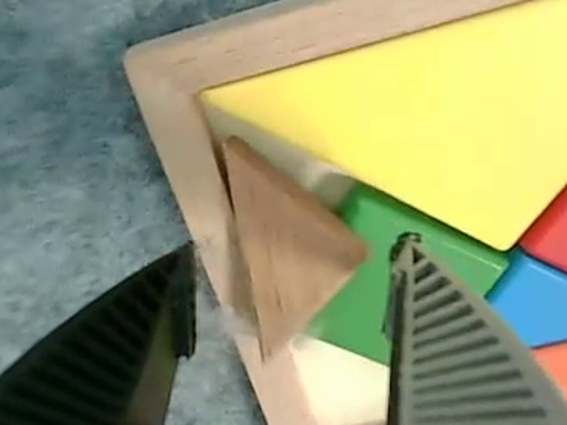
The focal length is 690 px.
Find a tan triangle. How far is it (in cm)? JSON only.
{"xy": [300, 249], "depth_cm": 12.9}
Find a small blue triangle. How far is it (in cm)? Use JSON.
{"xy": [544, 303], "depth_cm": 14.1}
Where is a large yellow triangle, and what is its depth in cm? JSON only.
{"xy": [473, 116], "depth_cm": 12.3}
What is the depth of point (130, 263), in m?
0.154
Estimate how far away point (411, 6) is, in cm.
11.5
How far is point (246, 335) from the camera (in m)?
0.153
